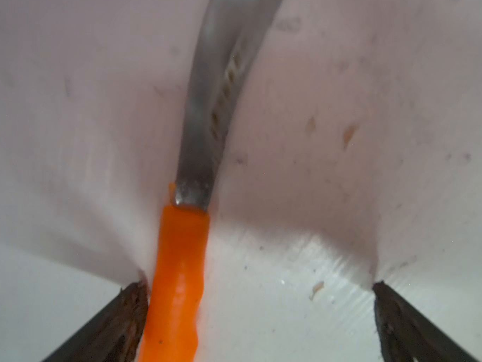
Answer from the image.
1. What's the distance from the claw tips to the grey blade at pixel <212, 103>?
~7.3 cm
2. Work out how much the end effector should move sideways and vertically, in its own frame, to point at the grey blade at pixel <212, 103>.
1.2 cm left; 7.2 cm up
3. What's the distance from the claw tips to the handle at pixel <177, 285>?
~3.1 cm
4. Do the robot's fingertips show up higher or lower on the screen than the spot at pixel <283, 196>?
lower
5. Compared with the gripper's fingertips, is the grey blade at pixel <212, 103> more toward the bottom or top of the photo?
top
